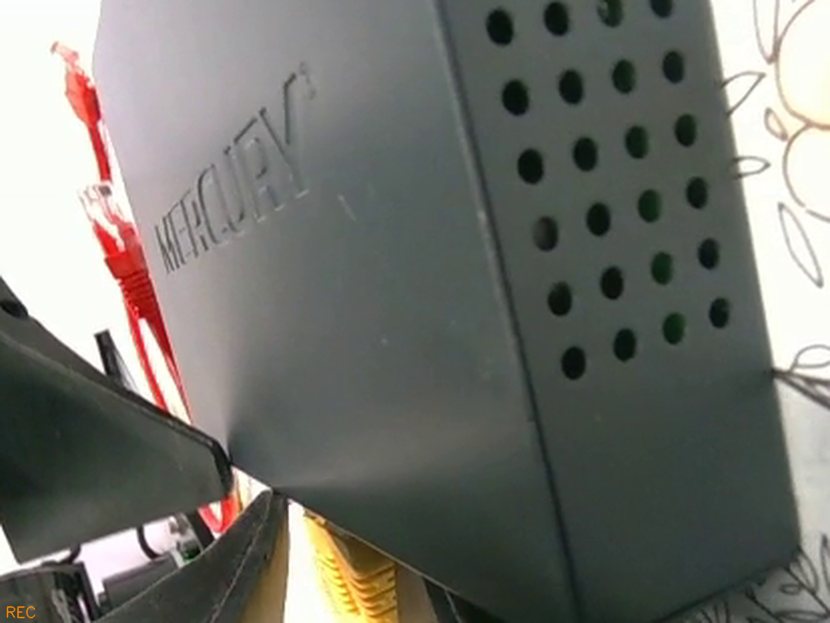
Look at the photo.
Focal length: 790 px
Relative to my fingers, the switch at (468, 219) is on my right.
